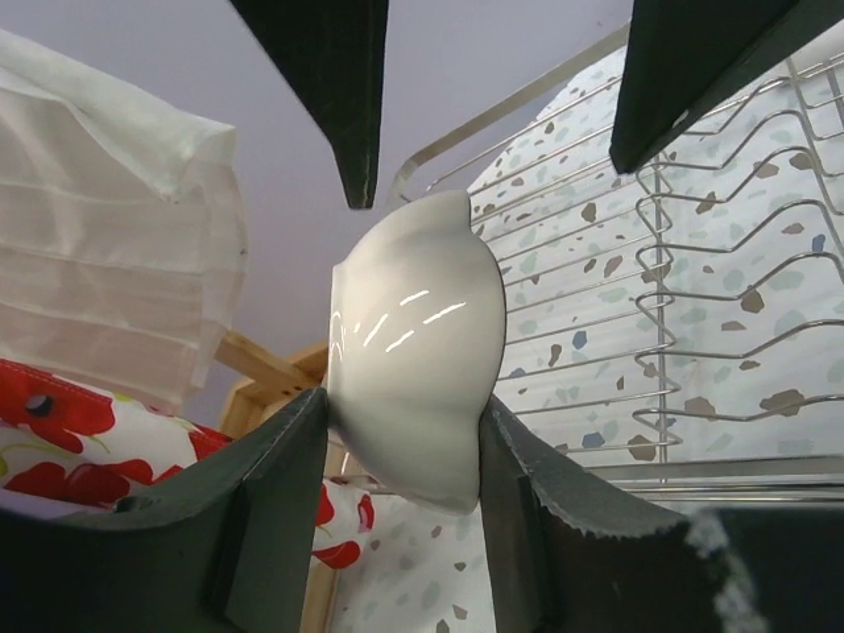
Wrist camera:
The white bowl at pixel [417, 290] is the goal: which vertical direction on screen gets the red-flowered cloth at pixel [81, 445] there?
Answer:
up
Tell me: right or left, which way does the red-flowered cloth at pixel [81, 445] have to move to be centred across the width of the photo?
Answer:
right
If you use the red-flowered cloth at pixel [81, 445] as a reference, is the dish rack at pixel [675, 289] on the left or the right in the photo?
Answer:
right
The white bowl at pixel [417, 290] is where the dish rack at pixel [675, 289] has to end up. Which way does it move, left or right?
Answer:
left
From the camera's viewpoint, does the red-flowered cloth at pixel [81, 445] sit closer or farther than the dish rack at pixel [675, 289]?
Answer:
closer
